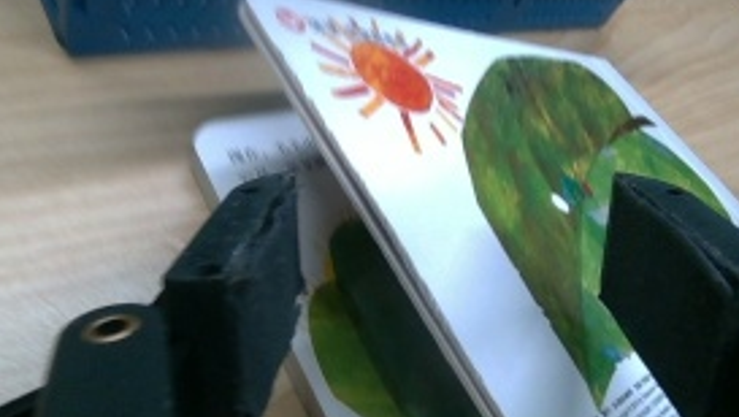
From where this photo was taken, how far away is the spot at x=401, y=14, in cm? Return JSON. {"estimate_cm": 20.9}
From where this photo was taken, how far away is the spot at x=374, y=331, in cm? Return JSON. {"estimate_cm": 13.6}
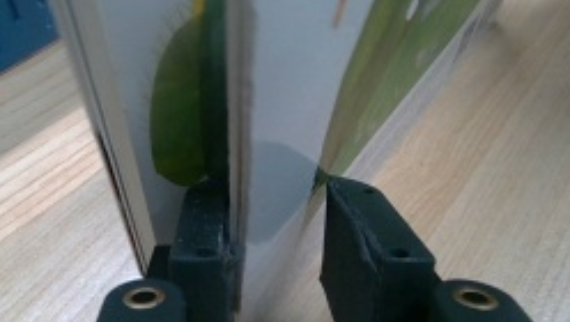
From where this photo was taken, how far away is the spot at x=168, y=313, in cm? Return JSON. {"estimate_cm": 6.3}
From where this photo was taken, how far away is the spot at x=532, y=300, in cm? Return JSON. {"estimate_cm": 13.1}
